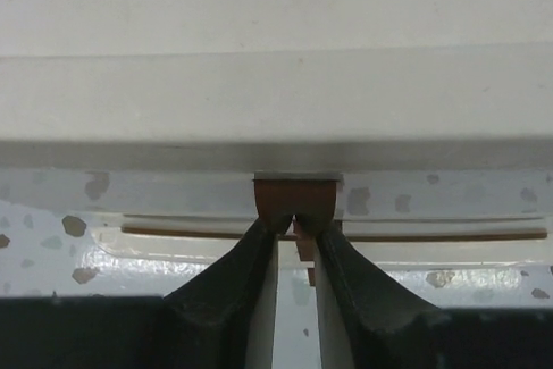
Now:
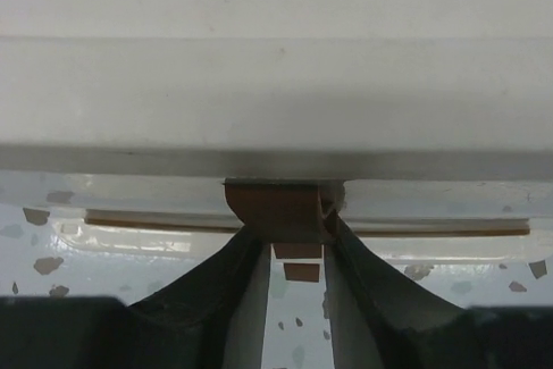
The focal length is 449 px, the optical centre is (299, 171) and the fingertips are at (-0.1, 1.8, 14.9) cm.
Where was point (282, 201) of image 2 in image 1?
[306, 197]
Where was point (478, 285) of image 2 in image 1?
[500, 292]
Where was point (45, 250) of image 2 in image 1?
[83, 260]
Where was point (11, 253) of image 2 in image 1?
[52, 263]
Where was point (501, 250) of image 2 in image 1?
[520, 254]
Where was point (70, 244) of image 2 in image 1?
[107, 252]
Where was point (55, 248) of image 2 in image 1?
[92, 257]
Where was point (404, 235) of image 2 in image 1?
[425, 240]
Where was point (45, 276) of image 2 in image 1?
[83, 285]
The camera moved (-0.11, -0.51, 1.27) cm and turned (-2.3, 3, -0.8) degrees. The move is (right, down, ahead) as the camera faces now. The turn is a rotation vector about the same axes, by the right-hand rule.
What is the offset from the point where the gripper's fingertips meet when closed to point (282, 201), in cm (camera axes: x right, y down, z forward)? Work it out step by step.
In image 1: (306, 197)
Lens distortion: small
With the camera's turn undone = (306, 197) rotated by (2.3, -3, 0.8) degrees = (282, 179)
Parallax in y = 179 - 201 = -22 px
Pixels from centre = 179 - 171 = 8 px
Depth = (focal length * move down - pixels from centre * move ahead) / parallax = (449 * (-0.51) - 8 * 1.27) / (-22) = (-228.99 - 10.16) / (-22) = -239.15 / (-22) = 10.9 cm
Right of the camera = (x - centre x) * depth / focal length = (282 - 299) * 10.9 / 449 = -0.4 cm
Down from the camera = (y - centre y) * depth / focal length = (201 - 171) * 10.9 / 449 = 0.7 cm
From the fingertips = (right, down, depth) - fingertips = (-0.4, 0.7, 10.9) - (-0.1, 1.8, 14.9) = (-0.3, -1.1, -4.0) cm
If I closed now, would that point be between the fingertips? no
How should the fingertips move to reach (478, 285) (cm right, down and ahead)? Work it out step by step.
In image 1: (500, 292)
Lens distortion: small
With the camera's turn undone = (500, 292) rotated by (2.3, -3, 0.8) degrees = (469, 273)
Parallax in y = 273 - 285 = -12 px
Pixels from centre = 273 - 171 = 102 px
Depth = (focal length * move down - pixels from centre * move ahead) / parallax = (449 * (-0.51) - 102 * 1.27) / (-12) = (-228.99 - 129.54) / (-12) = -358.53 / (-12) = 29.9 cm
Right of the camera = (x - centre x) * depth / focal length = (478 - 299) * 29.9 / 449 = 11.9 cm
Down from the camera = (y - centre y) * depth / focal length = (285 - 171) * 29.9 / 449 = 7.6 cm
From the fingertips = (right, down, depth) - fingertips = (11.9, 7.6, 29.9) - (-0.1, 1.8, 14.9) = (12.0, 5.8, 15.0) cm
If I closed now, would that point be between the fingertips? no
